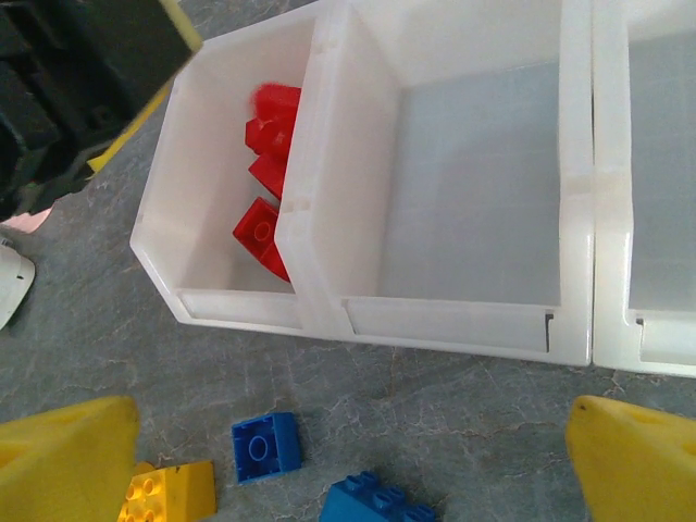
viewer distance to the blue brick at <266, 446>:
23.5 cm
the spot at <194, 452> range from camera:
28.6 cm
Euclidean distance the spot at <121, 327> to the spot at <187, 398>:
10.6 cm
